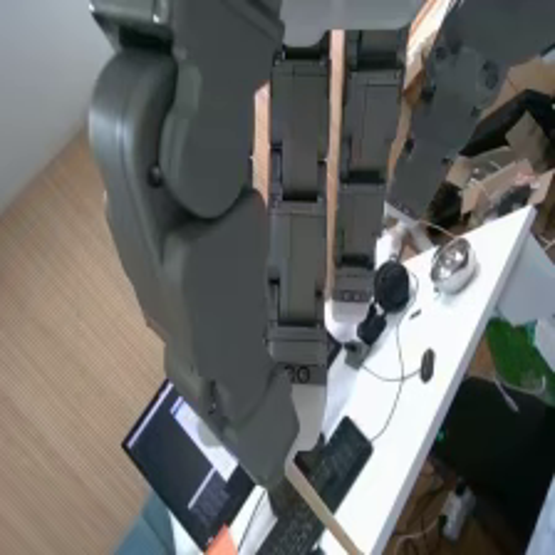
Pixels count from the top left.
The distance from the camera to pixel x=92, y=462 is 2.34 m.
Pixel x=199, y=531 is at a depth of 0.87 m.
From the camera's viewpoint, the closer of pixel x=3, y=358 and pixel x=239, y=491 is pixel x=239, y=491.
